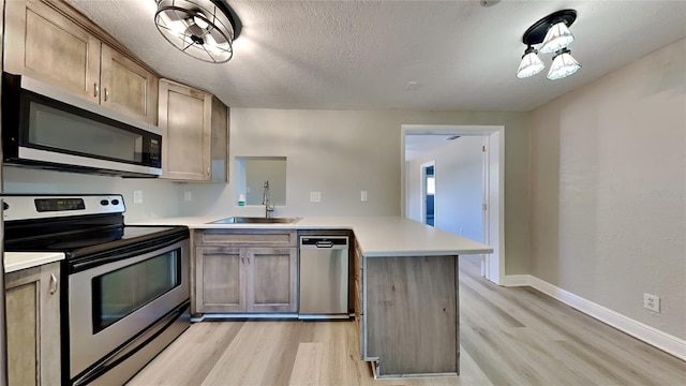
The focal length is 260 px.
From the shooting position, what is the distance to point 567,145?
2.60 metres

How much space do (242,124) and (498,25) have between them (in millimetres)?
2516

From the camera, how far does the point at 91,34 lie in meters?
1.61

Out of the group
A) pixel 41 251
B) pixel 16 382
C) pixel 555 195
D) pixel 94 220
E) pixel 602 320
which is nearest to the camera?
pixel 16 382

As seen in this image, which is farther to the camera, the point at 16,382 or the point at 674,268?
the point at 674,268

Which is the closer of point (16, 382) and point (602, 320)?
point (16, 382)

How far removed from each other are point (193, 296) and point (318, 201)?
1510 millimetres

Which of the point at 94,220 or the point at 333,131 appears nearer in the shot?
the point at 94,220

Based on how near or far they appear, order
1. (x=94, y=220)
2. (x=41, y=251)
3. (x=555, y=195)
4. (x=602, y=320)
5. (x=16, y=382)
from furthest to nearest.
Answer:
1. (x=555, y=195)
2. (x=602, y=320)
3. (x=94, y=220)
4. (x=41, y=251)
5. (x=16, y=382)

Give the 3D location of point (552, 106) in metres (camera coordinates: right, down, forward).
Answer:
(2.24, -0.92, 2.78)

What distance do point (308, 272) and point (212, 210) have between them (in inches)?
56.9

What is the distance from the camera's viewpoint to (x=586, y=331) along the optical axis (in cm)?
208

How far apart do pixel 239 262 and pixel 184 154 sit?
3.60 ft

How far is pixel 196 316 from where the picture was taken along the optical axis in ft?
7.43

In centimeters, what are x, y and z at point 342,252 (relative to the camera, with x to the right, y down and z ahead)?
(0, 52, 225)

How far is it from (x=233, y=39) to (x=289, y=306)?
2.07 meters

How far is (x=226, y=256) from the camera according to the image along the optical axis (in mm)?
2275

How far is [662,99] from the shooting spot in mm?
1850

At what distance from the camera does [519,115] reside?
3102 millimetres

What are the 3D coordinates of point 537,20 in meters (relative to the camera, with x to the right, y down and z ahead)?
(1.13, -1.00, 1.50)

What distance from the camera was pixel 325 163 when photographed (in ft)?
9.92

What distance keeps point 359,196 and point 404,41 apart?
1.71 metres

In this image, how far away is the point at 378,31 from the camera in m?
1.61
